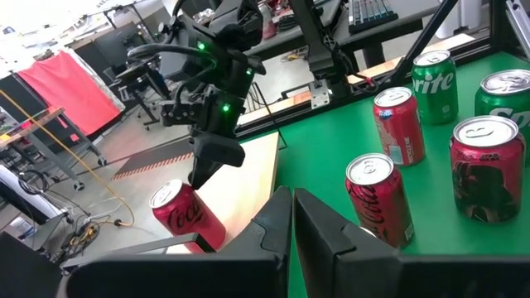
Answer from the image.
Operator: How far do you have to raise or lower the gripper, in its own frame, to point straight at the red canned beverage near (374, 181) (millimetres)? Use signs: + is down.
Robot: 77
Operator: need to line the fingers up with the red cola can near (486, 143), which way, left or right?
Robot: right
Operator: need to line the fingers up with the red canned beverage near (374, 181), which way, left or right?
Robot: right
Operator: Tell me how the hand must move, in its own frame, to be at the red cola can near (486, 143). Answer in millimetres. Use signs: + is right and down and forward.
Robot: 214, 30, 163
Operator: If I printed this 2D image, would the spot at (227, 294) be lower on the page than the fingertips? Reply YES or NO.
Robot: YES
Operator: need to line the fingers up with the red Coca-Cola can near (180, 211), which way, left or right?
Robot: left
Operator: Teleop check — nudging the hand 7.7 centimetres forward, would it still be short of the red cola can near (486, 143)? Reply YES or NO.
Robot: YES
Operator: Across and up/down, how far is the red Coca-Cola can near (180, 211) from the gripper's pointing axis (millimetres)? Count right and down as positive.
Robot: -136, 157
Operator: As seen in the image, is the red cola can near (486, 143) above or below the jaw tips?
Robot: above
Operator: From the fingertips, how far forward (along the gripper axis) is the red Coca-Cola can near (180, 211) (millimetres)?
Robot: 236
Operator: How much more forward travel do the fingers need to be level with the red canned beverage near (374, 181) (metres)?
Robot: 0.17
